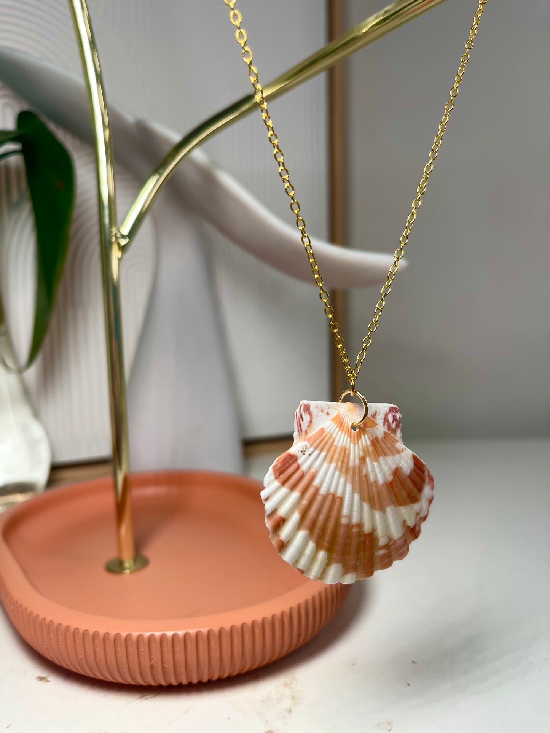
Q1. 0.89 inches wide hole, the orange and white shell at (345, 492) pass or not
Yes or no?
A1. no

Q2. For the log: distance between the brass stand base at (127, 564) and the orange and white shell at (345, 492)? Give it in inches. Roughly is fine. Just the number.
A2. 3

